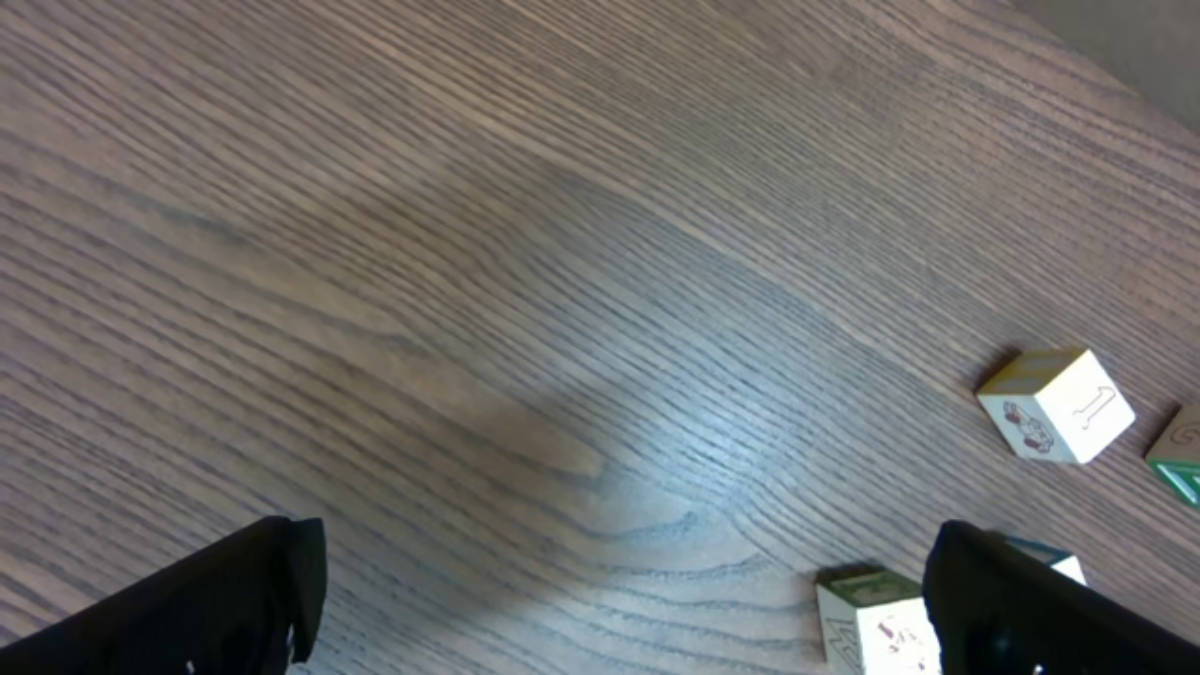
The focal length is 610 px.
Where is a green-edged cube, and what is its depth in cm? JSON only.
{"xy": [878, 619], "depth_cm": 19.6}
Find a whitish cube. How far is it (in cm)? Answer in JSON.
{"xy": [1056, 405], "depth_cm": 21.2}
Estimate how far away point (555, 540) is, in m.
0.214
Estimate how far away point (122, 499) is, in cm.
19.6
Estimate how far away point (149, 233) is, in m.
0.205
